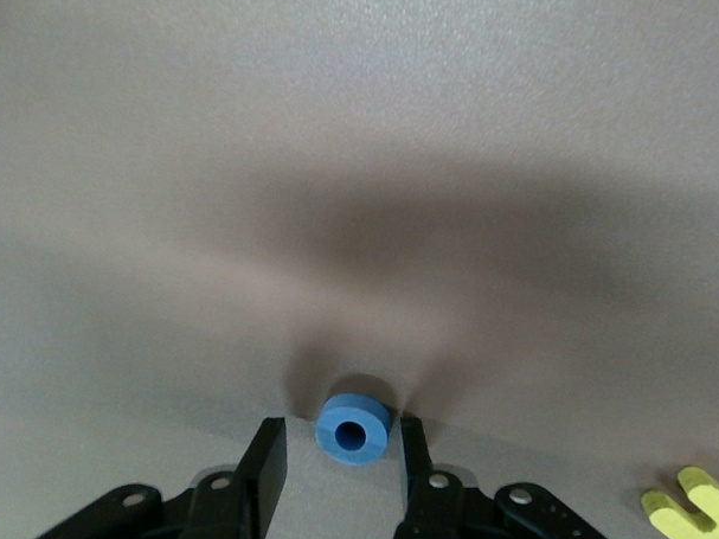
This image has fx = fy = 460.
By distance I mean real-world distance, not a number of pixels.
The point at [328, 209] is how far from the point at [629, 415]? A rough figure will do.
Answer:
My estimate is 114 millimeters.
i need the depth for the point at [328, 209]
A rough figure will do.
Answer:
About 135 millimeters from the camera.
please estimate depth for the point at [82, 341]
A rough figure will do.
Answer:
It's 167 millimeters away.
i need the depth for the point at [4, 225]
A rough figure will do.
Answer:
About 156 millimeters.
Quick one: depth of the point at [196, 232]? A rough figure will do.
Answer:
Looks like 145 millimeters.
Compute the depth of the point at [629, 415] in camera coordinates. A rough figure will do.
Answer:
The depth is 142 millimeters.
